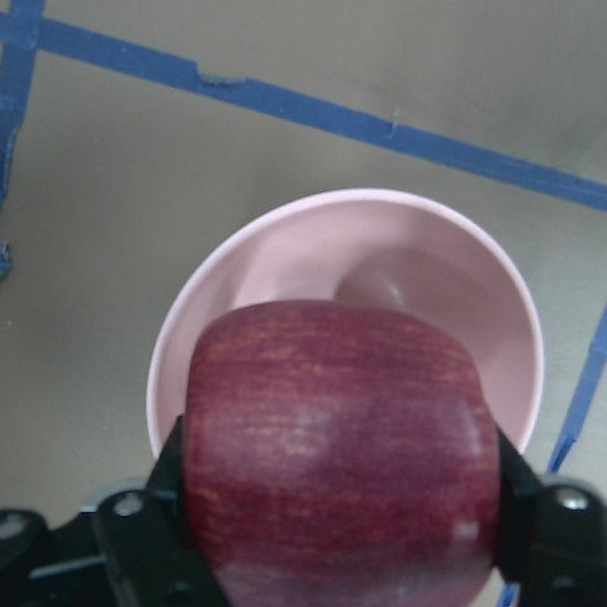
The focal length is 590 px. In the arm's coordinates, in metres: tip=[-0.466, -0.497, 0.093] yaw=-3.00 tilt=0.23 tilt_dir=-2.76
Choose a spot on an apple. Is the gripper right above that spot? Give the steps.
Apple: pixel (342, 444)
Spot straight below the gripper: (331, 445)
Gap right in the picture ≈ -0.008 m
Gap up in the picture ≈ 0.014 m
Picture right, in the arm's axes = (cos(yaw), sin(yaw)) = (cos(-3.00), sin(-3.00)) = (-0.990, -0.141)
Picture up, in the arm's axes = (-sin(yaw), cos(yaw)) = (0.141, -0.990)
Move = gap right × picture right + gap up × picture up = -0.008 × (-0.990, -0.141) + 0.014 × (0.141, -0.990) = (0.010, -0.013) m
Target = tip + move = (-0.466, -0.497) + (0.010, -0.013) = (-0.456, -0.510) m
Length of the move = √(0.010² + (-0.013)²) = 0.016 m
Lined up (within 0.02 m)? 0.016 < 0.02, so yes
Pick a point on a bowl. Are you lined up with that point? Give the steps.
Bowl: pixel (380, 242)
Spot straight below the gripper: (331, 445)
Gap right in the picture ≈ 0.037 m
Gap up in the picture ≈ 0.050 m
Picture right, in the arm's axes = (cos(yaw), sin(yaw)) = (cos(-3.00), sin(-3.00)) = (-0.990, -0.141)
Picture up, in the arm's axes = (-sin(yaw), cos(yaw)) = (0.141, -0.990)
Move = gap right × picture right + gap up × picture up = 0.037 × (-0.990, -0.141) + 0.050 × (0.141, -0.990) = (-0.030, -0.055) m
Target = tip + move = (-0.466, -0.497) + (-0.030, -0.055) = (-0.496, -0.552) m
Length of the move = √((-0.030)² + (-0.055)²) = 0.063 m
Lined up (within 0.02 m)? 0.063 ≥ 0.02, so no
